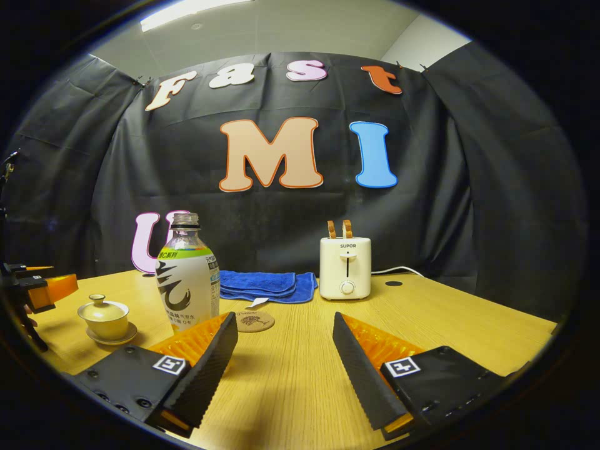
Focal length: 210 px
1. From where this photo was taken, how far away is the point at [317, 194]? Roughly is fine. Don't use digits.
twenty-eight inches
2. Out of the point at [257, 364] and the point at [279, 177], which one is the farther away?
the point at [279, 177]
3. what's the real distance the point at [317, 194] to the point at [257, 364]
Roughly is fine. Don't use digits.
twenty-four inches
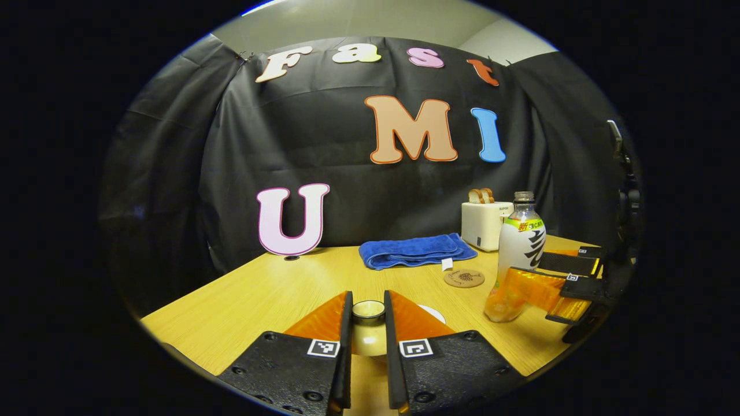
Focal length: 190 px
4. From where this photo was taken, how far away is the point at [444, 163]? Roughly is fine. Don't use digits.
twenty-six inches
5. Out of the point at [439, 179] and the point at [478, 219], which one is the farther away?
the point at [439, 179]
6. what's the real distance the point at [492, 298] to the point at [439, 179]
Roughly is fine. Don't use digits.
twenty-two inches
